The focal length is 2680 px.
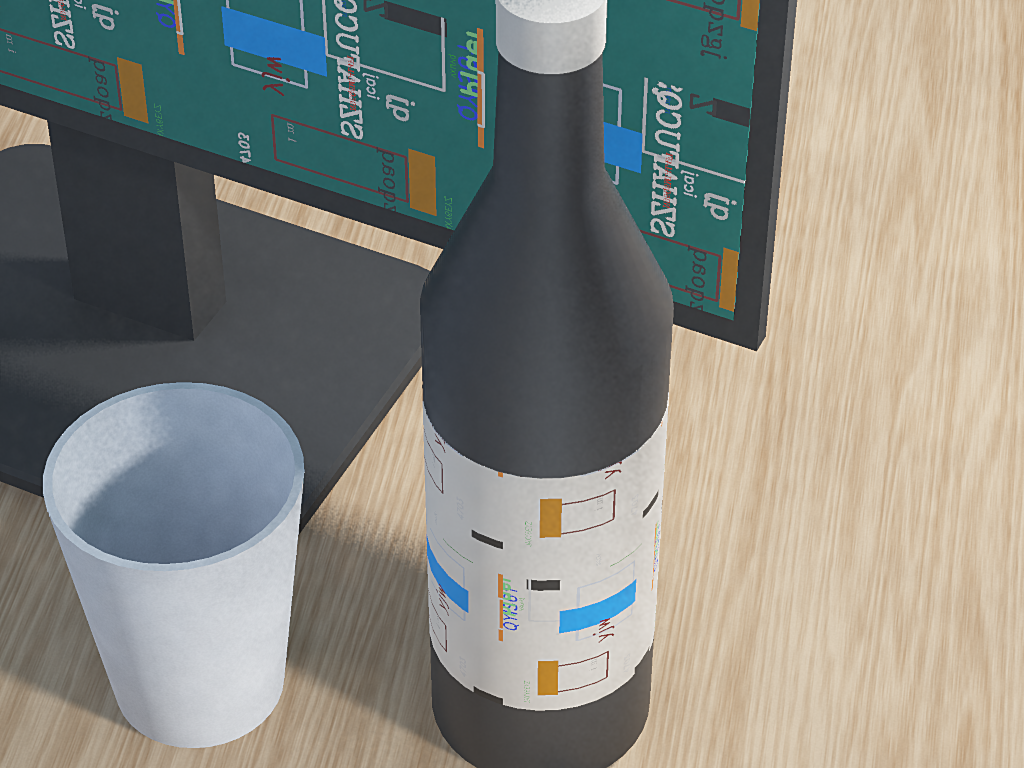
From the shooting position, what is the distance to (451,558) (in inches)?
33.29

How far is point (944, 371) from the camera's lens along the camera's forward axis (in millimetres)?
1048

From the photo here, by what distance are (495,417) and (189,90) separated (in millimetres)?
218

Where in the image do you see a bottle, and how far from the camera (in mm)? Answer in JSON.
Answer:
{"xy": [545, 424], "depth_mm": 784}

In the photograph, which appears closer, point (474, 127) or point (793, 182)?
point (474, 127)

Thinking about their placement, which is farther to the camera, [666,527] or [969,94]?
[969,94]

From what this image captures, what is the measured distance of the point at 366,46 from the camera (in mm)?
886

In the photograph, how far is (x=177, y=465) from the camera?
91.0cm

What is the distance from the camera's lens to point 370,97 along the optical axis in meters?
0.900

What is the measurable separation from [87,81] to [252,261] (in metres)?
0.141

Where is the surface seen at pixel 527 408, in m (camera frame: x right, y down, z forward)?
(0.005, 0.007, 0.780)

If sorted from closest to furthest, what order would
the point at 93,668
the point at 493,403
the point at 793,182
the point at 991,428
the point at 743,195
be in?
the point at 493,403 → the point at 743,195 → the point at 93,668 → the point at 991,428 → the point at 793,182

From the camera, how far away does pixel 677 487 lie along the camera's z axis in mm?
1004

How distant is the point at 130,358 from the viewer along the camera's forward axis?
3.406 ft

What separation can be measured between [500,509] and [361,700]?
0.146 metres

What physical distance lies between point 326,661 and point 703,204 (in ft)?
0.708

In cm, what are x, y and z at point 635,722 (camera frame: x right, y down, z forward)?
(4.2, 11.5, 90.9)

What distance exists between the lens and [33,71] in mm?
969
